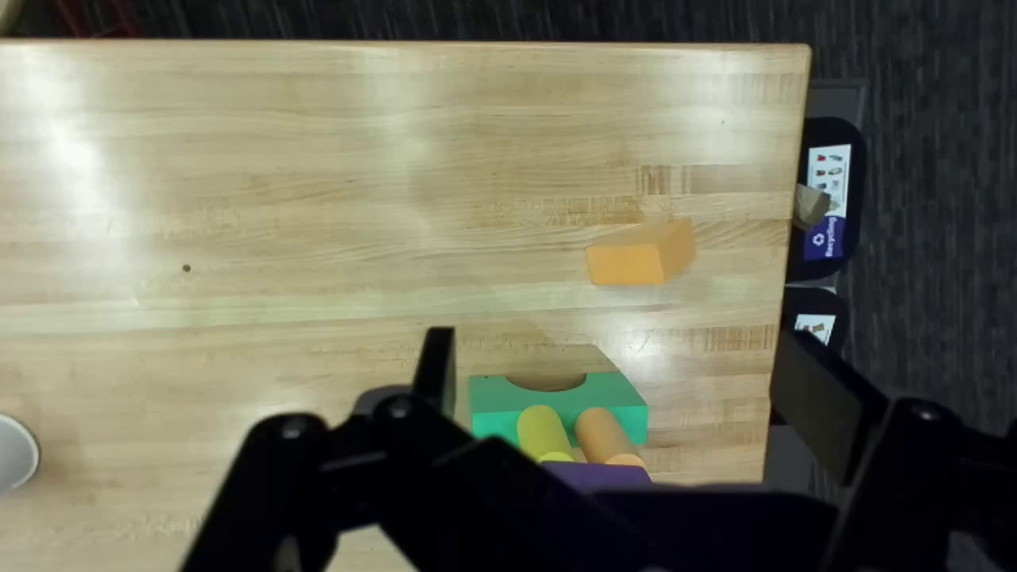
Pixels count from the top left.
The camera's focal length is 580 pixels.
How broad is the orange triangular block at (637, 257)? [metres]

approximately 0.055m

